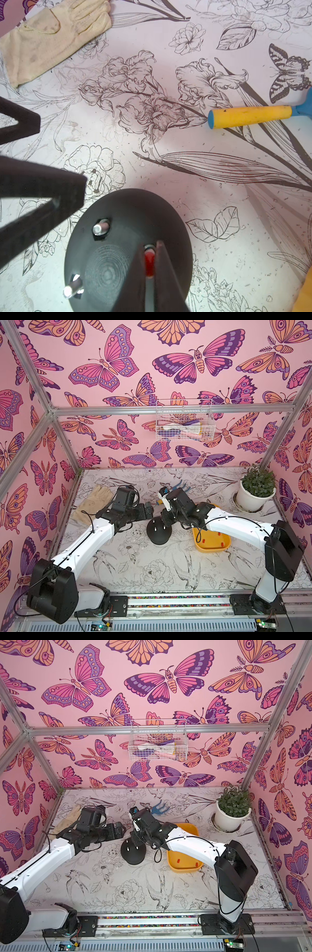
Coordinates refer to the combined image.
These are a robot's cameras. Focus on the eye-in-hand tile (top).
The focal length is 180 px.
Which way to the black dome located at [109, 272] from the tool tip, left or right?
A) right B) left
B)
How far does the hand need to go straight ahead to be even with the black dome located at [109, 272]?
0.9 cm
